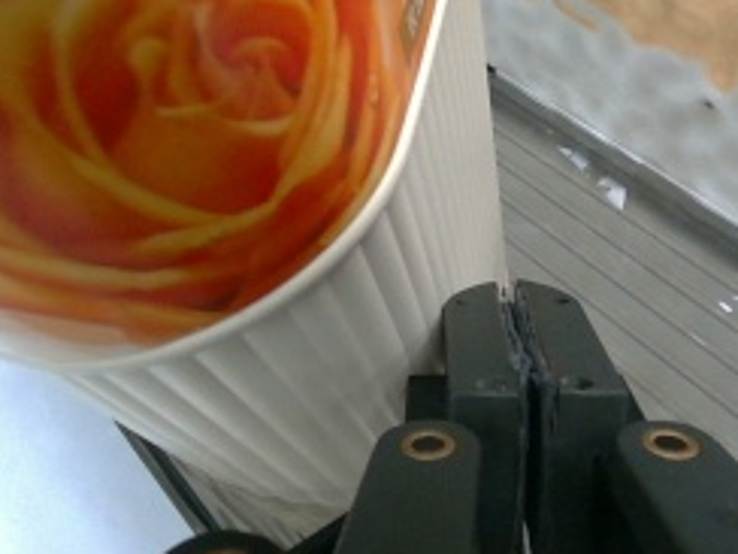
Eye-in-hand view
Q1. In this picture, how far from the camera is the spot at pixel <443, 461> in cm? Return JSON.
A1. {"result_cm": 6.7}

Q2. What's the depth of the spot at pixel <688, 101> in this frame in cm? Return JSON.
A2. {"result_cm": 17.2}

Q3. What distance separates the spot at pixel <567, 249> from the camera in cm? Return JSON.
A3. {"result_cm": 19.3}

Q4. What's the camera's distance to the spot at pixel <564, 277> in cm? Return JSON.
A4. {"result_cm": 18.9}

